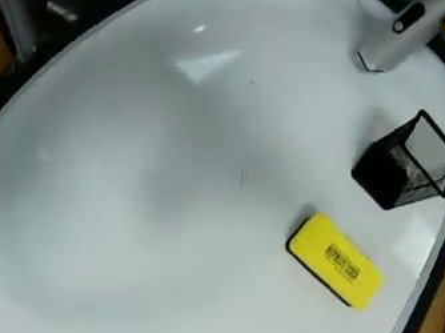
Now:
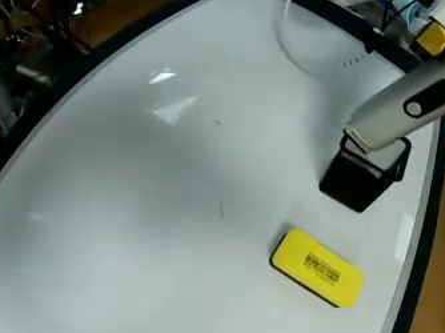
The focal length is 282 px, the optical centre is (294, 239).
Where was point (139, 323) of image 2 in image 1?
[134, 292]
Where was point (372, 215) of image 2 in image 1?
[399, 215]
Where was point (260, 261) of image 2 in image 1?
[276, 244]
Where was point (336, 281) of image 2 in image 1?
[354, 279]
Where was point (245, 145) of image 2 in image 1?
[280, 115]
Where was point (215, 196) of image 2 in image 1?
[238, 165]
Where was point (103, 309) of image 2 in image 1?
[96, 272]
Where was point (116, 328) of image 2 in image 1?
[108, 295]
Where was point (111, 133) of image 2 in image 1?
[134, 80]
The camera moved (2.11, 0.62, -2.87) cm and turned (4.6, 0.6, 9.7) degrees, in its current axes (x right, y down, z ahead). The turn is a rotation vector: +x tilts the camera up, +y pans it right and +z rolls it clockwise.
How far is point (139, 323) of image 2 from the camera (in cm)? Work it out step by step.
In image 1: (134, 292)
Lens distortion: too large to triangulate
Depth ≈ 25.6 cm
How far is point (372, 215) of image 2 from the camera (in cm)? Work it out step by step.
In image 1: (399, 215)
Lens distortion: too large to triangulate
Depth ≈ 39.7 cm
